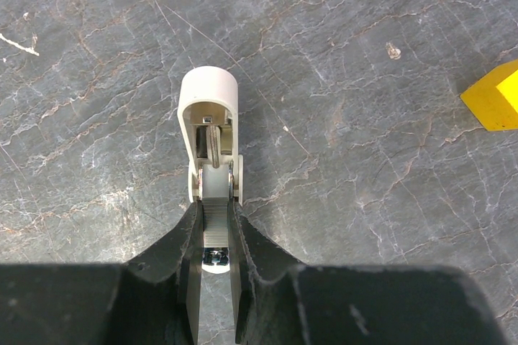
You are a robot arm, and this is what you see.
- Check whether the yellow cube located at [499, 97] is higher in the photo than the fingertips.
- Yes.
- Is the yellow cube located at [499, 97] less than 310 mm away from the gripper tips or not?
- Yes.
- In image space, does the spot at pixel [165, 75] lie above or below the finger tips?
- Above.
